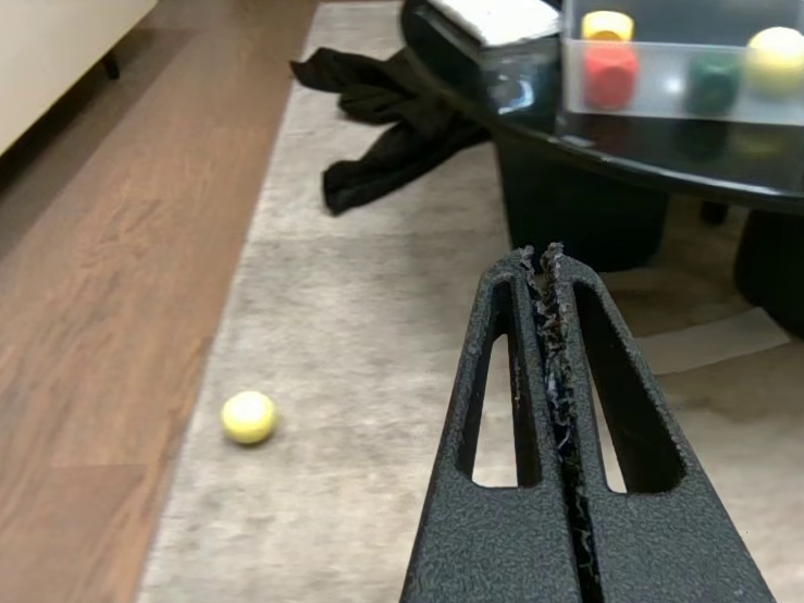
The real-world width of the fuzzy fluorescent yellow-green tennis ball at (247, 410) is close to 2.6 inches.
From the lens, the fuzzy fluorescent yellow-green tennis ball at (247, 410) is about 35.3 inches away.
